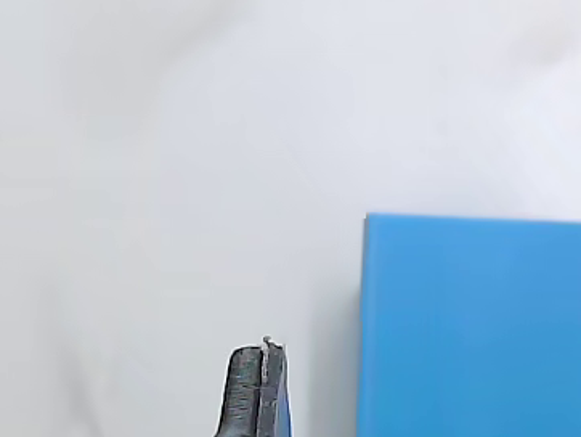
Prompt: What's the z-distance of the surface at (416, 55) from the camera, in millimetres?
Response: 277 millimetres

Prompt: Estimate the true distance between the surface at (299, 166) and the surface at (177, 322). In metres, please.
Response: 0.048 metres

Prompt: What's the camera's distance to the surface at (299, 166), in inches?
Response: 10.5 inches

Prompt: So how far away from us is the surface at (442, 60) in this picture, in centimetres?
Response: 27.6 centimetres

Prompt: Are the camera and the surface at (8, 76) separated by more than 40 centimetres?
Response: No

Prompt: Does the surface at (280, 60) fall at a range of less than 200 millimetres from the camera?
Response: No

